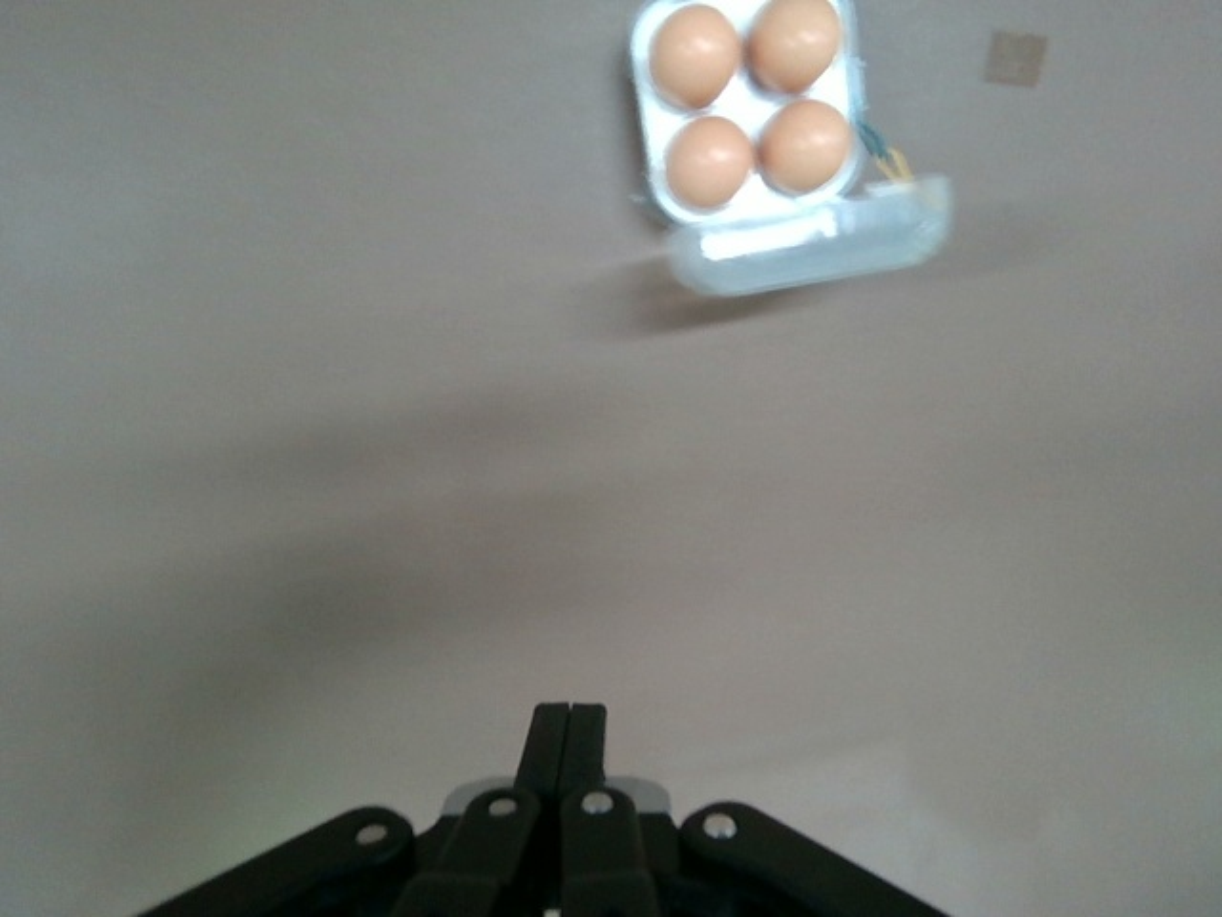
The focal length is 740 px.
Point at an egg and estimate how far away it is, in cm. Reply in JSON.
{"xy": [795, 33], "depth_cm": 31.8}
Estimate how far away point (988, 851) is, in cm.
53.0
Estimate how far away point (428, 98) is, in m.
0.357
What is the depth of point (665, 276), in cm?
39.1
